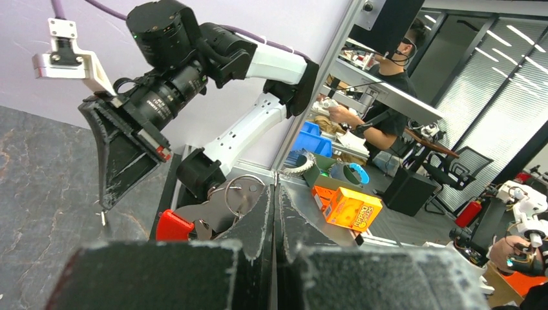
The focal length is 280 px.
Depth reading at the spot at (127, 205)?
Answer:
22.1 inches.
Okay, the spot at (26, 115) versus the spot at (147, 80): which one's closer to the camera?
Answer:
The spot at (147, 80).
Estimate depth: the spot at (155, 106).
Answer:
13.1 inches.
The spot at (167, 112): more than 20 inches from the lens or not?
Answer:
No.
